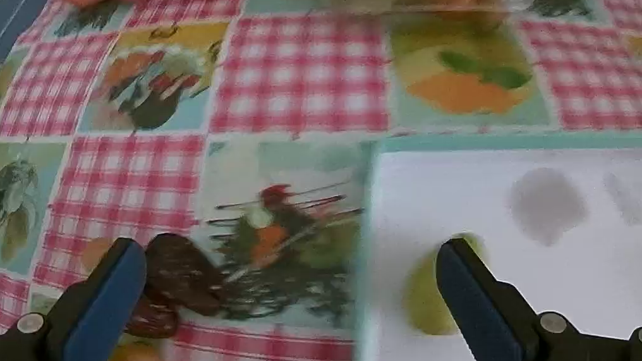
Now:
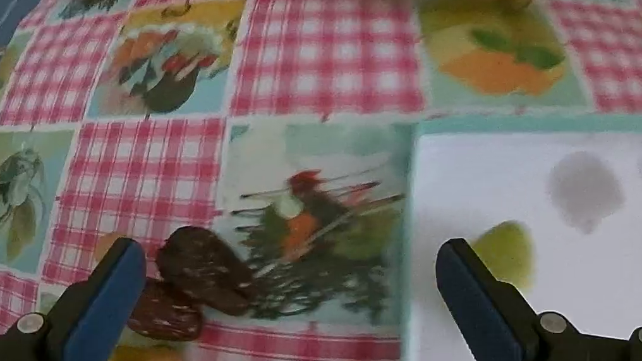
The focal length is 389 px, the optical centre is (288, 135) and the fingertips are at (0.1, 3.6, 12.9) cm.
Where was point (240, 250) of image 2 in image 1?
[214, 256]
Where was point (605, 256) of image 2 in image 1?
[566, 268]
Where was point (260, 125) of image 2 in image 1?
[237, 142]
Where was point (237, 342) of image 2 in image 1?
[210, 341]
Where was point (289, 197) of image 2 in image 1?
[261, 209]
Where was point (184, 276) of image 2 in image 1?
[161, 278]
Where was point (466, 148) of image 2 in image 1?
[427, 165]
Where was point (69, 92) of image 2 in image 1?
[62, 107]
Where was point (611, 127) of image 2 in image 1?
[577, 143]
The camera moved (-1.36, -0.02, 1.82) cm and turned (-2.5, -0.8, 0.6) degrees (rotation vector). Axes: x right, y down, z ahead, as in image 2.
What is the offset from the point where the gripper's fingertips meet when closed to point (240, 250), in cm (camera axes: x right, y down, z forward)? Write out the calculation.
Same point in image 1: (214, 256)
Lens distortion: too large to triangulate
Depth by eye ≈ 20.8 cm
Right of the camera ≈ -2.6 cm
Down from the camera ≈ 6.3 cm
From the fingertips = (right, down, depth) - fingertips = (-2.6, 6.3, 20.8) - (0.1, 3.6, 12.9) = (-2.7, 2.7, 7.9) cm
Is that point where the fingertips would close? no
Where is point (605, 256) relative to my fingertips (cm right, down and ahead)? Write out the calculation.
Same point in image 1: (566, 268)
Lens distortion: too large to triangulate
Depth by eye ≈ 15.7 cm
Right of the camera ≈ 18.0 cm
Down from the camera ≈ 6.8 cm
From the fingertips = (right, down, depth) - fingertips = (18.0, 6.8, 15.7) - (0.1, 3.6, 12.9) = (17.9, 3.2, 2.8) cm
Is that point where the fingertips would close? no
